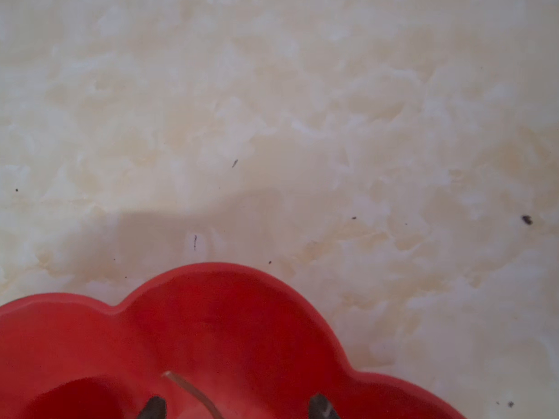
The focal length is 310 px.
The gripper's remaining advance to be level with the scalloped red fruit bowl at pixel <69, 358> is 3 centimetres.
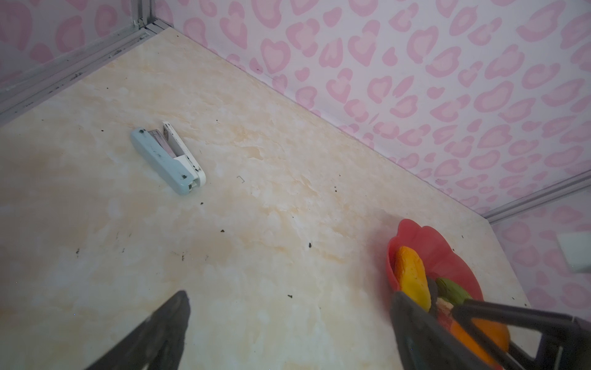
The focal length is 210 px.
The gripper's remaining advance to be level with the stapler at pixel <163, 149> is 20 centimetres.
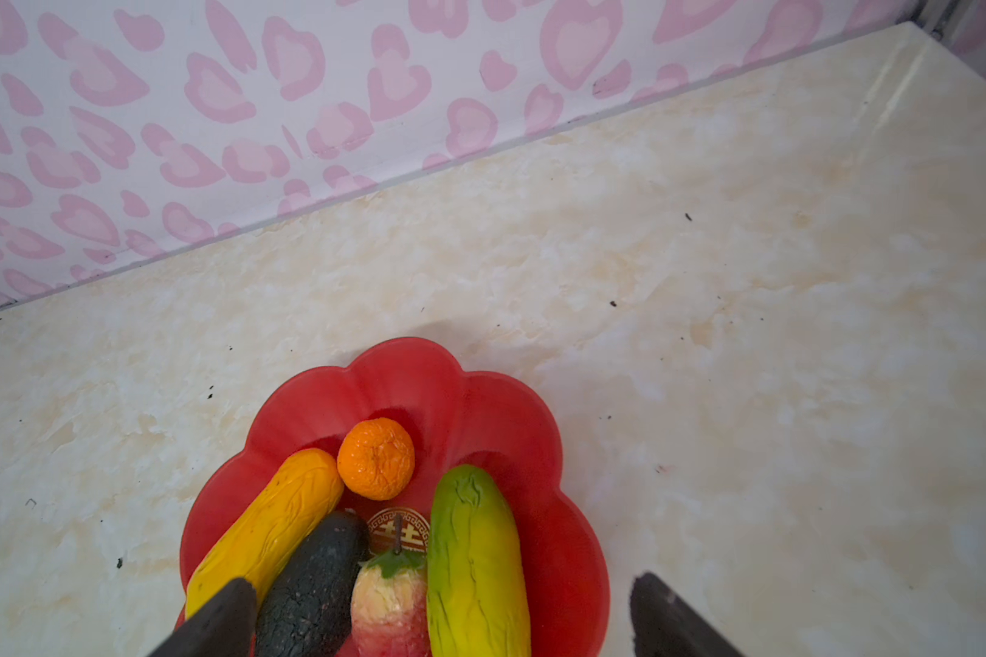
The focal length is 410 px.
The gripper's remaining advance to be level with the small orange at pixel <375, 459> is 15 centimetres.
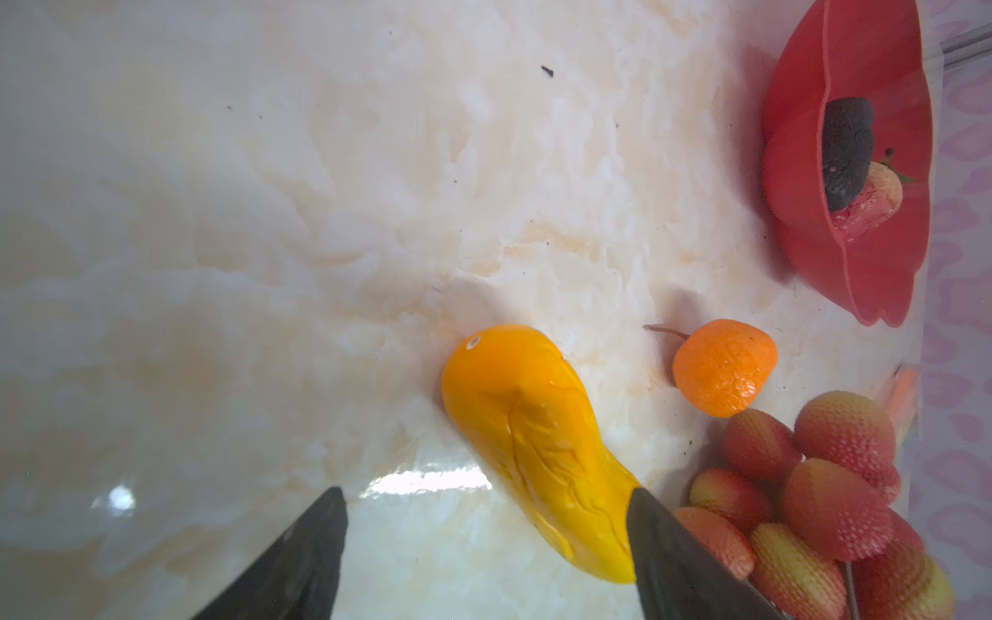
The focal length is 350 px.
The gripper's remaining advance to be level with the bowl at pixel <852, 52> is 28 centimetres.
